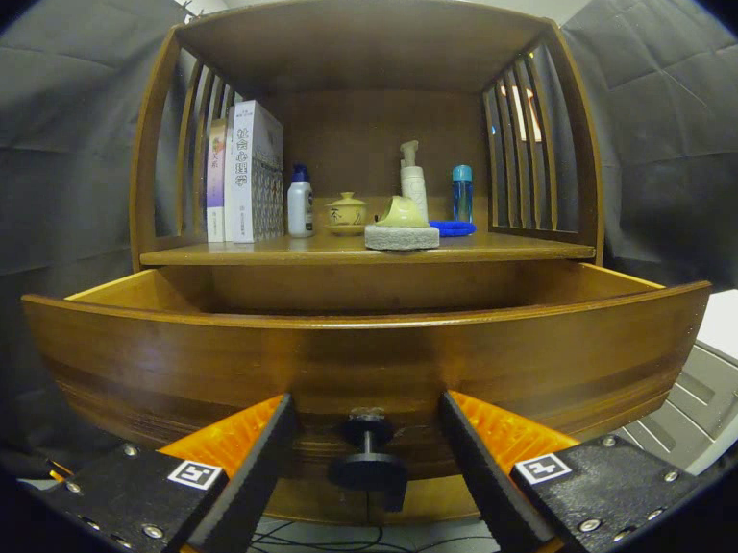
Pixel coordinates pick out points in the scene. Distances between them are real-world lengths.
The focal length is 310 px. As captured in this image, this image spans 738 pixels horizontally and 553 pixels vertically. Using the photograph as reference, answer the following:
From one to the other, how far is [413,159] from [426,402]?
519mm

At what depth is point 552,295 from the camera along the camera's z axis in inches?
14.21

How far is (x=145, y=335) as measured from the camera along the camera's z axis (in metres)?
0.14

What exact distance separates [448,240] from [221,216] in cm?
34.6

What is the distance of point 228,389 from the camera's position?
148mm

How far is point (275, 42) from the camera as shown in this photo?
1.133 feet

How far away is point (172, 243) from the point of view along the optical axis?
0.36 metres

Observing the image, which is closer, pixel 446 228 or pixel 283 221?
pixel 446 228

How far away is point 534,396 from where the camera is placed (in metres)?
0.15

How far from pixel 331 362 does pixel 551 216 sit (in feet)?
1.30

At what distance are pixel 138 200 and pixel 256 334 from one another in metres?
0.28

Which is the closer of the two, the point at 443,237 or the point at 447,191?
the point at 443,237

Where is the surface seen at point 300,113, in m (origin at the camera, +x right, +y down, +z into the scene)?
(-0.146, -0.400, 0.579)

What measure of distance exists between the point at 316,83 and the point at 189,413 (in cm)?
66.3

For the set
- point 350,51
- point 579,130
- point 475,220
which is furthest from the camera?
point 475,220

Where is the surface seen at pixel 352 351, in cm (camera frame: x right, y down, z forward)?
(-0.8, 4.1, 14.4)

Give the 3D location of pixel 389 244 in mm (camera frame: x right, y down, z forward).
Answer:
(19, -34, 289)

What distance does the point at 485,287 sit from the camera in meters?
0.46

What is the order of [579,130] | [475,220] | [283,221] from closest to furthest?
[579,130], [283,221], [475,220]

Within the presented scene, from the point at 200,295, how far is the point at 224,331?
304 mm

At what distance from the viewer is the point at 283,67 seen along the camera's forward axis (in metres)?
0.44

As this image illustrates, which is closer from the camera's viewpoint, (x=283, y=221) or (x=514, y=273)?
(x=514, y=273)

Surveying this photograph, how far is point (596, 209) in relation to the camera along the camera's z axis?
0.936 ft
